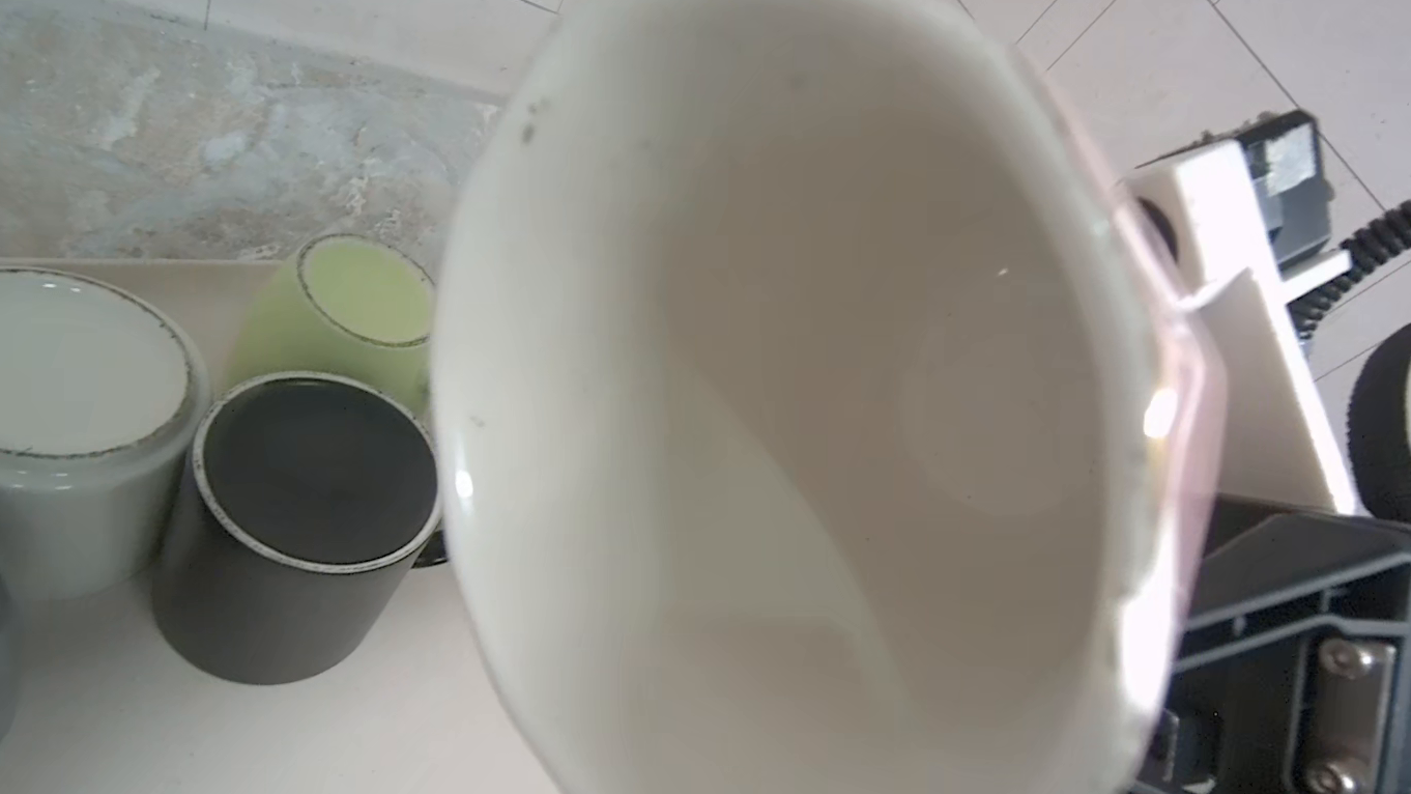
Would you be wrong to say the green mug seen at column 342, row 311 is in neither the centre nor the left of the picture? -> yes
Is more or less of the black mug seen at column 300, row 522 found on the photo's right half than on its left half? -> less
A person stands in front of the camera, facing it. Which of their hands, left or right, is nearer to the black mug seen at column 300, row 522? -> right
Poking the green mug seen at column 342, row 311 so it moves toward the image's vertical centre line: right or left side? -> left
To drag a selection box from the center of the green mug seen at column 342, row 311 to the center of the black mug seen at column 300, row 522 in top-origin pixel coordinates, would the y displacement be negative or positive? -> positive
